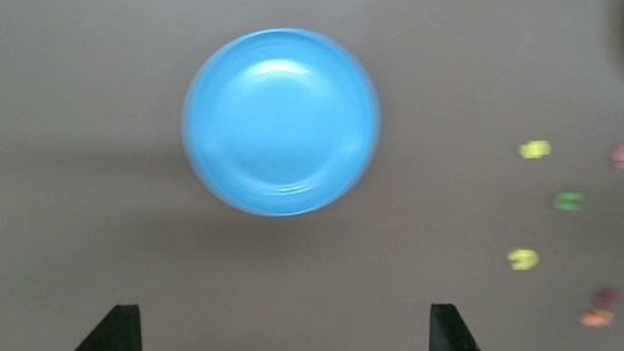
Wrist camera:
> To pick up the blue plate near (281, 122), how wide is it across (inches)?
Probably around 8.0 inches.
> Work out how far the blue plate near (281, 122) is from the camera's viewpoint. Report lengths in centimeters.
Approximately 53.2 centimeters.
